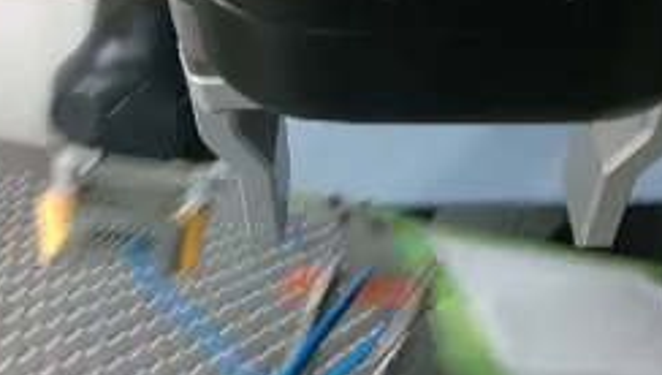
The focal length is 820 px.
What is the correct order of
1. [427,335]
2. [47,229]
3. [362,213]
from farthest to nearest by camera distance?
[362,213] → [427,335] → [47,229]

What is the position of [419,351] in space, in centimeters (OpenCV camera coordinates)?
(5.5, 10.2, 50.8)

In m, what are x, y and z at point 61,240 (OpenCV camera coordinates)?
(-0.109, 0.021, 0.342)

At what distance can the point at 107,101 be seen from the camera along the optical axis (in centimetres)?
31.6

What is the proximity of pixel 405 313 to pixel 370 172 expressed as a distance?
56.3 centimetres

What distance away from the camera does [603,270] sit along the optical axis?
754mm

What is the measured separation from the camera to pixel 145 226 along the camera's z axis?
34.3 centimetres

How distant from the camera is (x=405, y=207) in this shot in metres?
0.730

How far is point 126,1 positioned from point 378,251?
35.6 centimetres

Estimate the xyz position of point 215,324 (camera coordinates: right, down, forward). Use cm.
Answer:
(-6.5, 7.8, 47.1)

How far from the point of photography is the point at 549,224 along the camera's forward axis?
132.2 cm

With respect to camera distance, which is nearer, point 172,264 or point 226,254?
point 172,264

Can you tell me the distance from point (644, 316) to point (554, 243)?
622mm

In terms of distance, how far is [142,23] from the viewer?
0.315m

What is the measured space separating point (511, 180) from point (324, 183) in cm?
18.2

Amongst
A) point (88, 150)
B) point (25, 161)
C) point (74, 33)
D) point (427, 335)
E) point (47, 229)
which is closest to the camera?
point (88, 150)

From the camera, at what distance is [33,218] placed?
0.524 metres

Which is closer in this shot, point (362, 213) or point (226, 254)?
point (226, 254)

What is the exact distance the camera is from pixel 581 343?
0.599m

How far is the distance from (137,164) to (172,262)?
0.045m

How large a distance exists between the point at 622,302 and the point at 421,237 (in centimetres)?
18.6

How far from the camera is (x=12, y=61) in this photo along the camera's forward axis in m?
1.044
